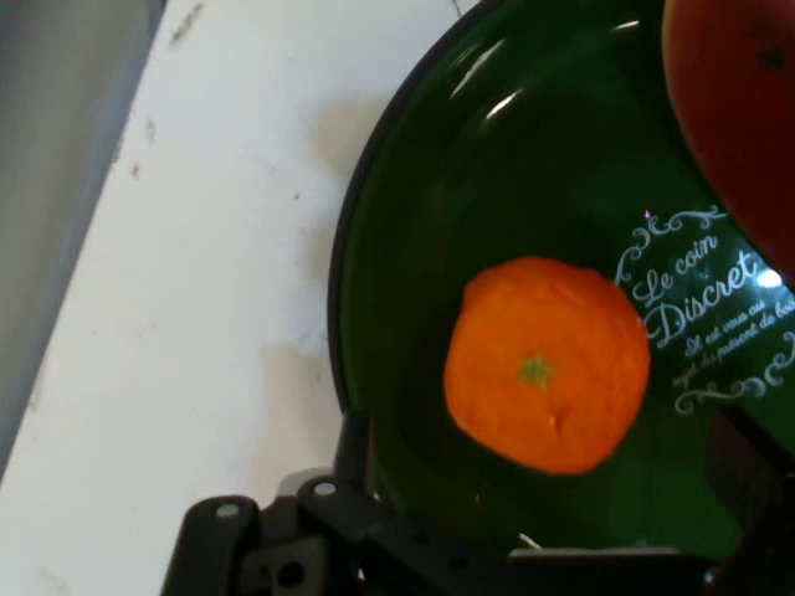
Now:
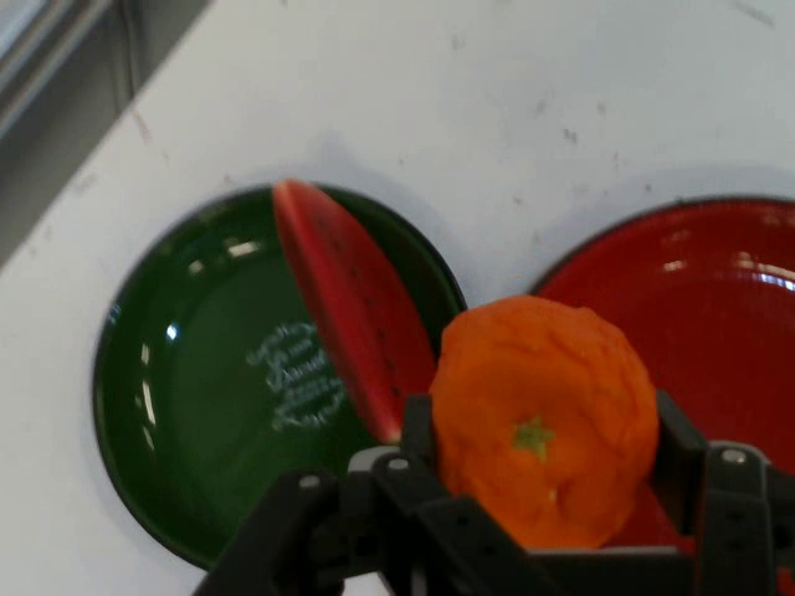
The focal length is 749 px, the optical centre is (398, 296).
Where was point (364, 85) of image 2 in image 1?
out of view
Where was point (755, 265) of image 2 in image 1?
out of view
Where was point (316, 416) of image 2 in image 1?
[761, 379]
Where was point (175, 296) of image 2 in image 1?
[429, 210]
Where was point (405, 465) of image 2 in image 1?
on the gripper
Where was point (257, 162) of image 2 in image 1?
out of view
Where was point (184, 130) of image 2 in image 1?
out of view
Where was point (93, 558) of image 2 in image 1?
out of view
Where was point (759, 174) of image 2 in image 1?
out of view
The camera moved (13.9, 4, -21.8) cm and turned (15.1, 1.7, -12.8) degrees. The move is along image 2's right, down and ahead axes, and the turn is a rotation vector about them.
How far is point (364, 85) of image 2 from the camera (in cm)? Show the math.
In image 1: out of view, so can't triangulate
Estimated depth ~ 48.2 cm
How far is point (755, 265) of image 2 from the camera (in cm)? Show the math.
In image 1: out of view, so can't triangulate
Estimated depth ~ 39.7 cm
